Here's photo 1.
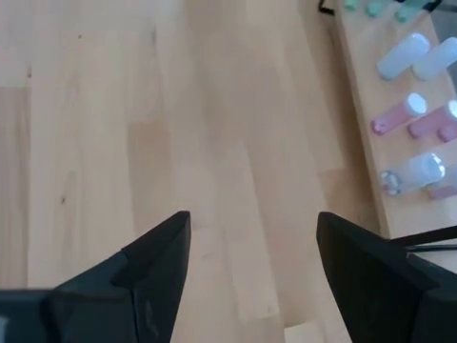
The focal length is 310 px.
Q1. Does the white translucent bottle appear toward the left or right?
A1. Right

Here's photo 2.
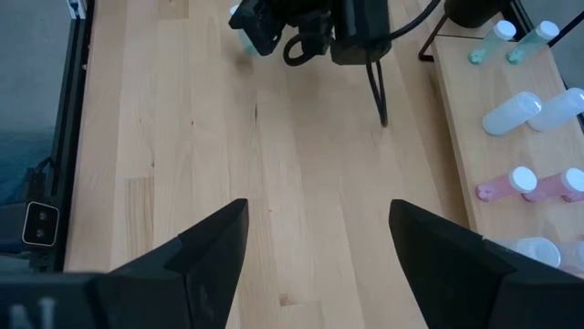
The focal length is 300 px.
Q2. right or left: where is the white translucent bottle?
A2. Right

